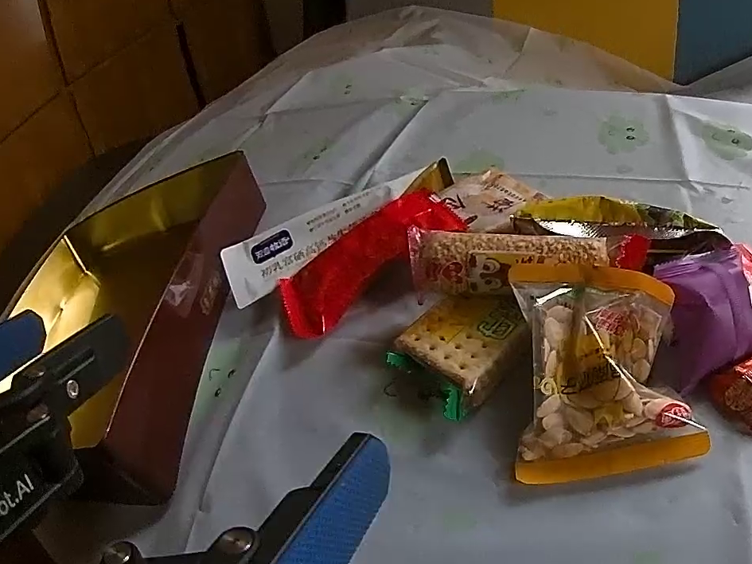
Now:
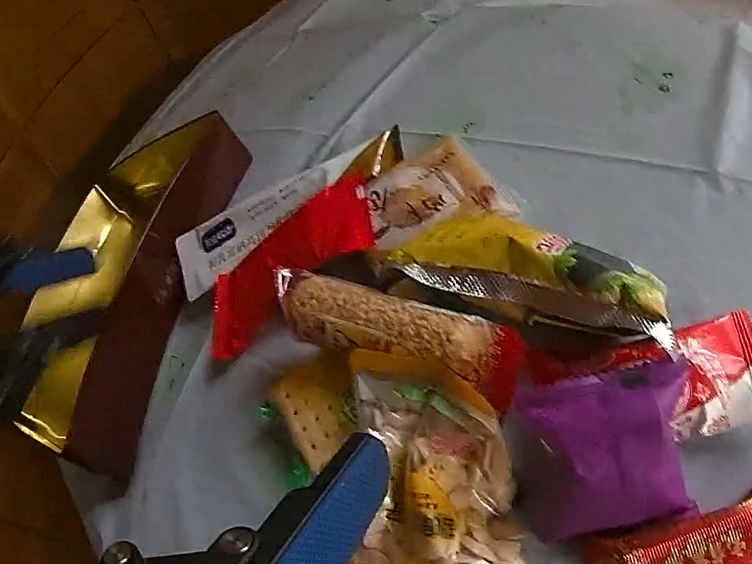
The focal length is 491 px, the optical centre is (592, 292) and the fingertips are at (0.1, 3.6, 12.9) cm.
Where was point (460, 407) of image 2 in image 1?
[610, 291]
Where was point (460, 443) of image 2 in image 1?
[616, 314]
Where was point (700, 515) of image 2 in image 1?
out of view
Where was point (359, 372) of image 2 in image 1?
[516, 284]
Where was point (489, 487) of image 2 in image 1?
[643, 343]
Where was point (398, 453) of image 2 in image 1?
[562, 337]
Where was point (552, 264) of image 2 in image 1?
[636, 209]
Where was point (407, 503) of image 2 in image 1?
[582, 368]
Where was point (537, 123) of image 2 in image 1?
[548, 161]
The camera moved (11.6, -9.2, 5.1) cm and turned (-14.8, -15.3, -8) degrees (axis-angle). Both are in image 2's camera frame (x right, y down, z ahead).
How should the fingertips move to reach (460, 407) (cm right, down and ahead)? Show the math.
Same point in image 1: (610, 291)
Lens distortion: small
Without the rotation = (610, 291) rotated by (14.8, 15.3, 8) degrees = (759, 170)
Parallax in x = 759 - 460 = 299 px
Pixels from centre = 759 - 592 = 167 px
Depth = (focal length * move right - pixels from centre * move ahead) / parallax = (491 * 11.6 - 167 * 5.1) / 299 = (5695.6 - 851.7) / 299 = 4843.9 / 299 = 16.2 cm
Right of the camera ~ -4.6 cm
Down from the camera ~ 4.0 cm
Offset = (right, down, depth) - fingertips = (-4.6, 4.0, 16.2) - (0.1, 3.6, 12.9) = (-4.7, 0.4, 3.3) cm
Between the fingers? no
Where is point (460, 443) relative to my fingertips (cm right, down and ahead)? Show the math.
Same point in image 1: (616, 314)
Lens distortion: small
Without the rotation = (616, 314) rotated by (14.8, 15.3, 8) degrees = (761, 196)
Parallax in x = 761 - 460 = 301 px
Pixels from centre = 761 - 592 = 169 px
Depth = (focal length * move right - pixels from centre * move ahead) / parallax = (491 * 11.6 - 169 * 5.1) / 301 = (5695.6 - 861.9) / 301 = 4833.7 / 301 = 16.1 cm
Right of the camera ~ -4.6 cm
Down from the camera ~ 5.2 cm
Offset = (right, down, depth) - fingertips = (-4.6, 5.2, 16.1) - (0.1, 3.6, 12.9) = (-4.7, 1.6, 3.2) cm
Between the fingers? no
